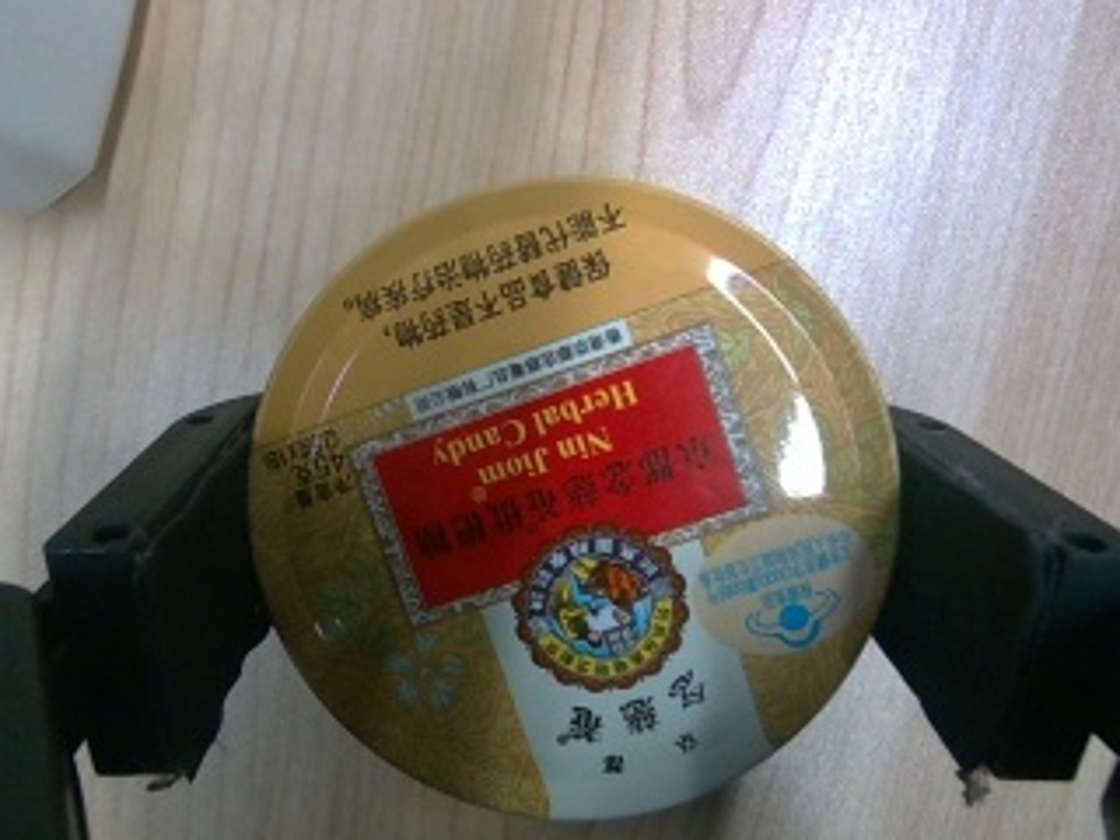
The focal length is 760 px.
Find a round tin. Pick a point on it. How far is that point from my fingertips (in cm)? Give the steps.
Where the fingertips would meet: at (547, 471), depth ≈ 11.4 cm
Round tin: at (572, 467), depth ≈ 7.4 cm
Forward = object depth − fingertip depth = 7.4 − 11.4 = -4.0 cm
Right of the fingertips ≈ -0.1 cm
Down from the fingertips ≈ -0.3 cm
Straight-line distance = √(forward² + right² + down²) = √((-4.0)² + (-0.1)² + (-0.3)²) = 4.0 cm
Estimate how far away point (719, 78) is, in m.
0.101
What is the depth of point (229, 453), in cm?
8.2
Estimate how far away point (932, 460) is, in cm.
7.8
